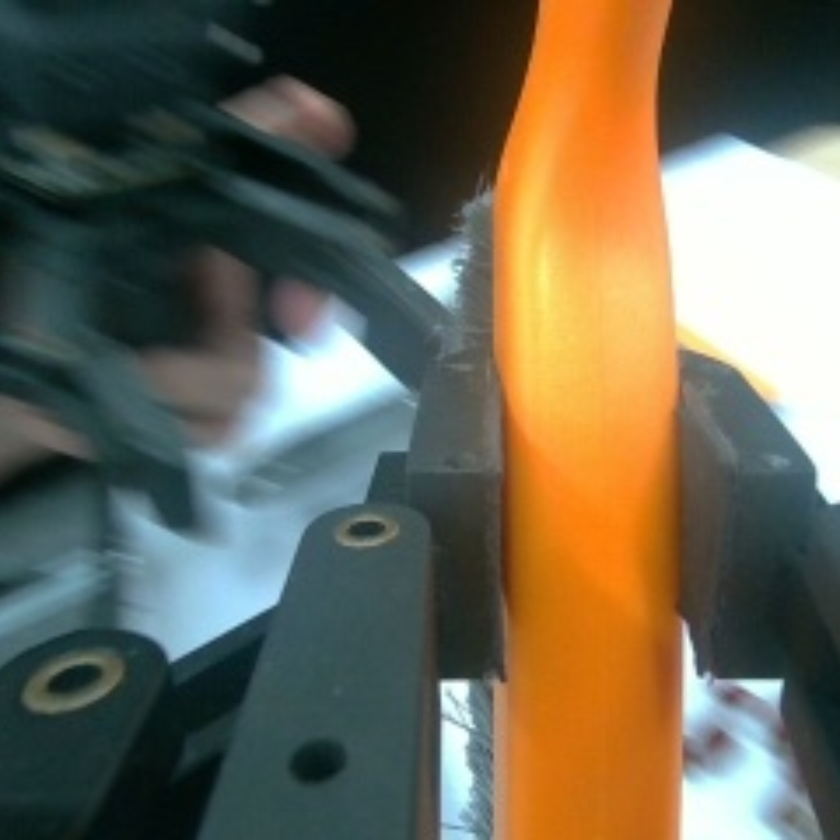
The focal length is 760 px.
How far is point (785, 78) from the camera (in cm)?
125.6
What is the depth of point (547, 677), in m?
0.085
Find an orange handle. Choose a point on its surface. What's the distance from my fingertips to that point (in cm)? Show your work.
Where the fingertips would meet: at (580, 463), depth ~ 11.2 cm
Orange handle: at (586, 264), depth ~ 8.2 cm
Ahead = object depth - fingertip depth = 8.2 - 11.2 = -3.0 cm
Right of the fingertips ~ -0.2 cm
Down from the fingertips ~ -2.3 cm
Distance = sqrt(ahead**2 + right**2 + down**2) = sqrt((-3.0)**2 + (-0.2)**2 + (-2.3)**2) = 3.8 cm
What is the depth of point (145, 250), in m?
0.205
